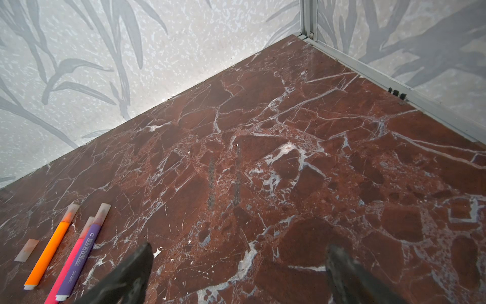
Which of the pink pen at (69, 265) and the capped orange pen at (48, 252) has the smaller distance to the fingertips?
1. the capped orange pen 2. the pink pen
2
Determine how far the end effector tips are from the purple pen at (85, 250).
1. 123 centimetres 2. 16 centimetres 3. 63 centimetres 4. 32 centimetres
4
